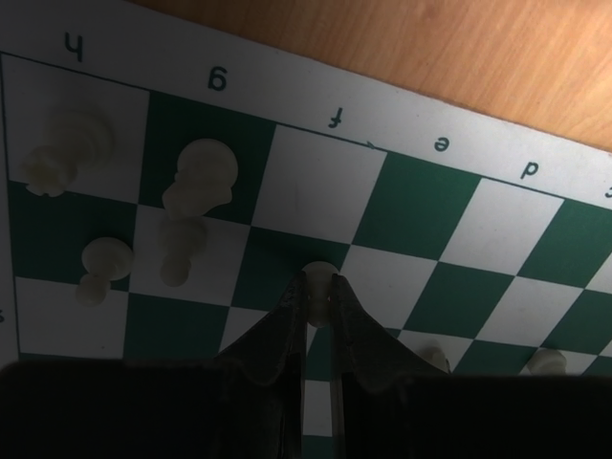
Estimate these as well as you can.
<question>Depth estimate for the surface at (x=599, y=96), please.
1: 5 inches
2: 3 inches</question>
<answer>1</answer>
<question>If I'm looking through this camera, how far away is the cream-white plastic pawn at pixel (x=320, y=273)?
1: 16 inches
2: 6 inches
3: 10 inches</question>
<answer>2</answer>
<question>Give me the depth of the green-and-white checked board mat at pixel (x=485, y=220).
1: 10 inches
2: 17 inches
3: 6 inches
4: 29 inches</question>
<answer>3</answer>
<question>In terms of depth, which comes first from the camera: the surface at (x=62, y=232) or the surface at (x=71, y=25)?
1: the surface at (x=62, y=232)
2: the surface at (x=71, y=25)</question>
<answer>2</answer>
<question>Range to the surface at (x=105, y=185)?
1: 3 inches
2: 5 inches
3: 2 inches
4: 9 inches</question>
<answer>2</answer>
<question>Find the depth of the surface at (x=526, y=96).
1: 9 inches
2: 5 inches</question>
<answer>2</answer>
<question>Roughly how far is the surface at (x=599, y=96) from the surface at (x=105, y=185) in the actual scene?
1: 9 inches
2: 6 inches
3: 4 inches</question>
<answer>2</answer>
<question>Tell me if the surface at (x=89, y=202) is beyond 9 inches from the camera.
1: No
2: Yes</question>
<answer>1</answer>
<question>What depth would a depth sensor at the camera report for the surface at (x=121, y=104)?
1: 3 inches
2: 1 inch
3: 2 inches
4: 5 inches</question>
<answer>4</answer>
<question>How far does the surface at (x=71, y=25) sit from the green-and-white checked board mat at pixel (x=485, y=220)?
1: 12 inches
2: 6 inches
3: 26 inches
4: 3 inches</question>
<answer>2</answer>
